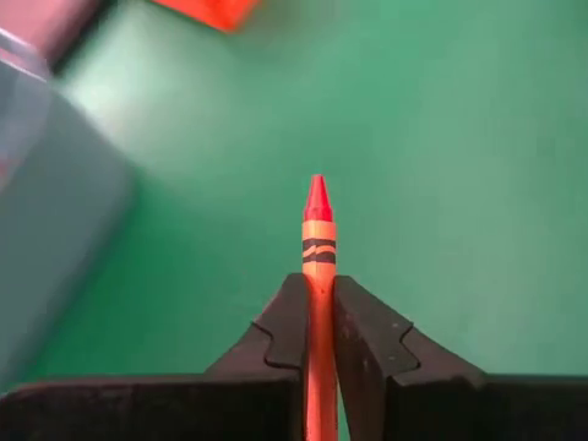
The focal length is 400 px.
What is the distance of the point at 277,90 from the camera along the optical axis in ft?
1.029

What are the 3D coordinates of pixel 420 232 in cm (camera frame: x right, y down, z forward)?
(8.2, 0.8, 25.9)

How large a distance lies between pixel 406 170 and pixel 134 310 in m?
0.215

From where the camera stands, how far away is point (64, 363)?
0.278 metres

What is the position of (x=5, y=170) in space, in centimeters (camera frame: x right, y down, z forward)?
(-14.1, -2.4, 18.9)

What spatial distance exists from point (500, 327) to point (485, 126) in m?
0.133

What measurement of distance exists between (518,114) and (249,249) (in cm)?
20.5

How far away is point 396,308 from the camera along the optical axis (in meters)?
0.248

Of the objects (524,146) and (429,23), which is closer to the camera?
(524,146)

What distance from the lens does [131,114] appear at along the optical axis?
334 millimetres

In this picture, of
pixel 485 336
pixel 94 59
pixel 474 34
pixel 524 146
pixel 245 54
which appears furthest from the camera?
pixel 94 59

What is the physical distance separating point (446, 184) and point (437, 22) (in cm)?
13.3

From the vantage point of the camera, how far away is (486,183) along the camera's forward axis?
26.1cm

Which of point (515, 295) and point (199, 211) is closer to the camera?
point (515, 295)

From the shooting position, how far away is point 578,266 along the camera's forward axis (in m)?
0.236

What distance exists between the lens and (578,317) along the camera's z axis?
22.8cm

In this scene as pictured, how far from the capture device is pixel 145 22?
364 millimetres
